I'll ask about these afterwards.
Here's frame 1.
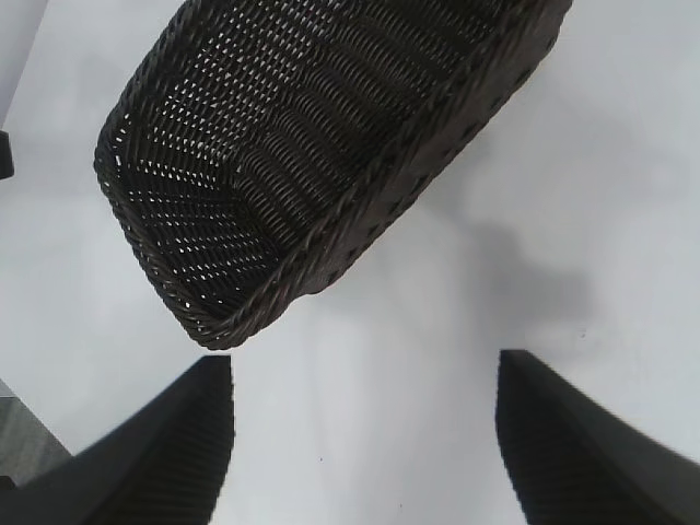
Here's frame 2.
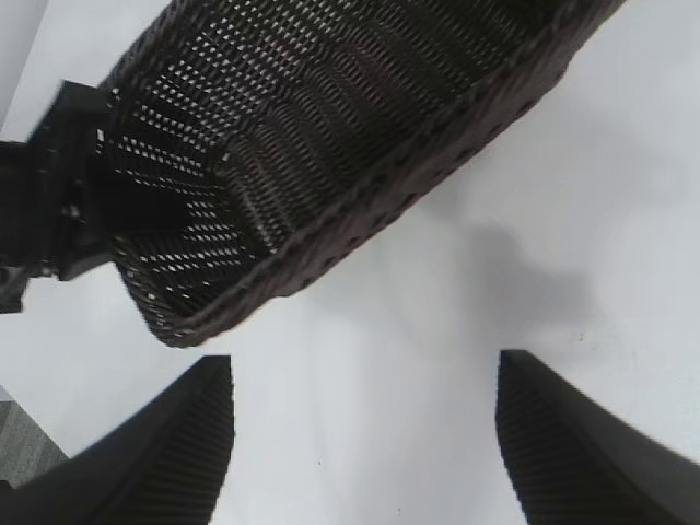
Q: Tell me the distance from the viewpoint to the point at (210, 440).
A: 0.105 metres
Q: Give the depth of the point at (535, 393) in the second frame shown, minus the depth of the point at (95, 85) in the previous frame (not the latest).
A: -0.455 metres
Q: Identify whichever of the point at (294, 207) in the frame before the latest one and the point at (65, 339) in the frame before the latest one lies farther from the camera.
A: The point at (65, 339) in the frame before the latest one
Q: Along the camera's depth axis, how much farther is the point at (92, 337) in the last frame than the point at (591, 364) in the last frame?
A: 0.180 metres
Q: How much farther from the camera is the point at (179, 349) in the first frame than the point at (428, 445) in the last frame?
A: 0.105 metres
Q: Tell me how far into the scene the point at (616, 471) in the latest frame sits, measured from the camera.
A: 0.075 metres
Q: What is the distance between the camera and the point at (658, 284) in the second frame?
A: 0.285 metres
